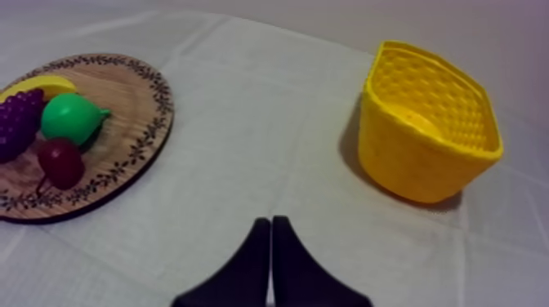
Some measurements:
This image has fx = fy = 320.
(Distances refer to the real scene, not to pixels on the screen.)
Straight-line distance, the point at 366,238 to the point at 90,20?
637 millimetres
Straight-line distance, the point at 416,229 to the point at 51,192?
397 millimetres
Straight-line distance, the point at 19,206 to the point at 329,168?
350 millimetres
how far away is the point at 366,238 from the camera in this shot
313 millimetres
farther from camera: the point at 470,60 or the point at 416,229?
The point at 470,60
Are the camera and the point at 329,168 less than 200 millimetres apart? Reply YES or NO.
NO
